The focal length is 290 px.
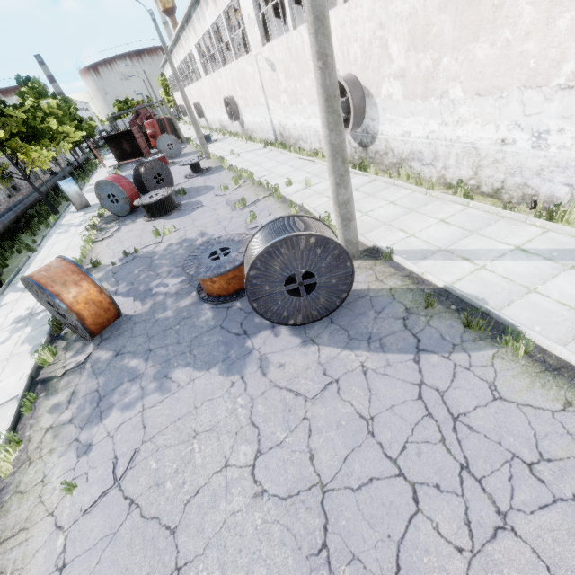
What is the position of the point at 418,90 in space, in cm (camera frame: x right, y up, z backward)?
(393, 593, -865)

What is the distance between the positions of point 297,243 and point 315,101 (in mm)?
12129

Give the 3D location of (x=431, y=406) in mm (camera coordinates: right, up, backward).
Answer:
(2075, -1713, -4137)

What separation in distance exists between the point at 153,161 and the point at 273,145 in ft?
27.0

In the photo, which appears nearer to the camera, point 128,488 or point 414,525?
point 414,525

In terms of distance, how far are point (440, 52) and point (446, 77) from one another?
2.06 feet

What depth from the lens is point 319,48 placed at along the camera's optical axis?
4910 millimetres

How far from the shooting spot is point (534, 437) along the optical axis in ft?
11.7

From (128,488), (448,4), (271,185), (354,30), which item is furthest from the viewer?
(271,185)

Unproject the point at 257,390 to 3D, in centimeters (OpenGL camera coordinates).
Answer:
(-53, -182, -508)

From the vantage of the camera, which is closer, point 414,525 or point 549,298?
point 414,525

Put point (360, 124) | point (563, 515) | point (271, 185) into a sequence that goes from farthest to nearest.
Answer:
point (271, 185)
point (360, 124)
point (563, 515)

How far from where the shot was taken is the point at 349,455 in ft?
12.8

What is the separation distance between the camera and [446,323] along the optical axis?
5180 millimetres

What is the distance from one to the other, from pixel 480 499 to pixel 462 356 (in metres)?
2.00

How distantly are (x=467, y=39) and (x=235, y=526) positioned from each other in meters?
10.7

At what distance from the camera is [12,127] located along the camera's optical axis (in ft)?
54.6

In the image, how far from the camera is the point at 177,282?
879 cm

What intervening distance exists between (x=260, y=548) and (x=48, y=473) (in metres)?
3.97

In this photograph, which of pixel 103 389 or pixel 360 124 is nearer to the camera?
pixel 103 389

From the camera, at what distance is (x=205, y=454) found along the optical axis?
4.42 m

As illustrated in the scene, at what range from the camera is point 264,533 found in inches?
137

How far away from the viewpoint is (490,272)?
19.3 feet
